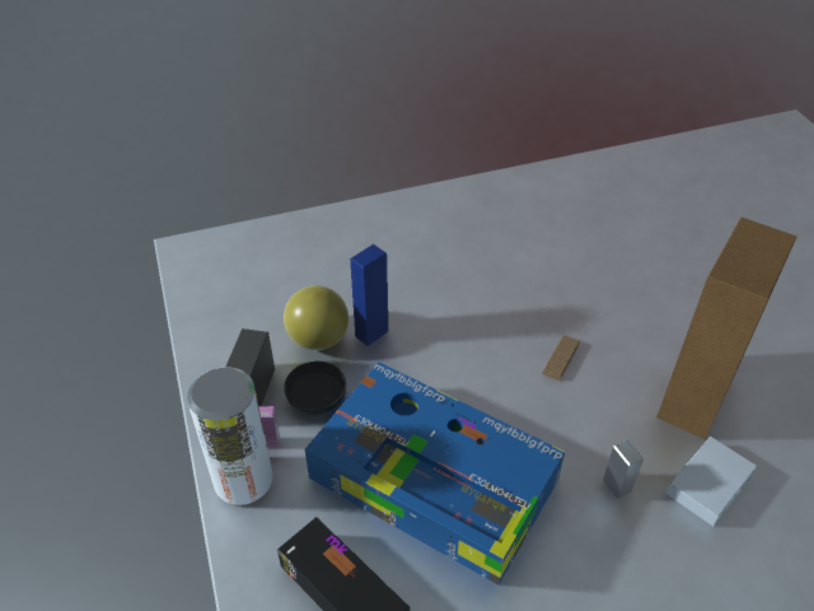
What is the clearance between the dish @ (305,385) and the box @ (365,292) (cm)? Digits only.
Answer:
4.9
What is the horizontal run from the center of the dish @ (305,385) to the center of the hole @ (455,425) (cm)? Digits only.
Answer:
15.0
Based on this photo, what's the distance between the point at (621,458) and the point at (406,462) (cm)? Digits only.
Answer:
18.5
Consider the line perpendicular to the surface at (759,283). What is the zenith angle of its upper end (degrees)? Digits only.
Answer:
0
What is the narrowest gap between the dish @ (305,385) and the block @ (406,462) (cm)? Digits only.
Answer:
2.0
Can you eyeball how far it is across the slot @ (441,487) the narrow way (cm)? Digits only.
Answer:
3.8
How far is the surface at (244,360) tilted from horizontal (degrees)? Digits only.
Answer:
0
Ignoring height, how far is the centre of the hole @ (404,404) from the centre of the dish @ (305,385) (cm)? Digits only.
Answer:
9.9
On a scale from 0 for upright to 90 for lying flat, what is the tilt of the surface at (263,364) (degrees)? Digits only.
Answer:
0
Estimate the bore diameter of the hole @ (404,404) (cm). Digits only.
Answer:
2.6
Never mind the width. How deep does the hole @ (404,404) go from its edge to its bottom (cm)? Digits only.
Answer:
1.5
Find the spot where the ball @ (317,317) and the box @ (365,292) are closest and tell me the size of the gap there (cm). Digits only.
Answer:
0.5
